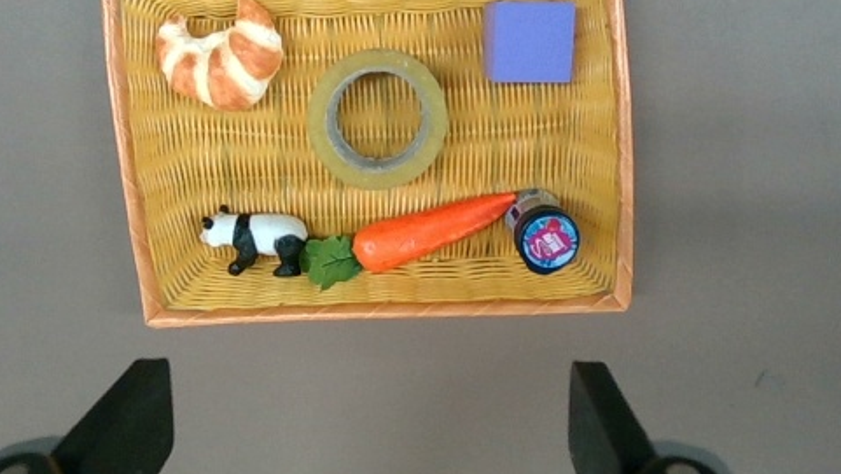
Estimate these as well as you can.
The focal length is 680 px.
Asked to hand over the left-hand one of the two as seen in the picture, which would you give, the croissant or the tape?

The croissant

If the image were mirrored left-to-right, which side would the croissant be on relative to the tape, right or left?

Right

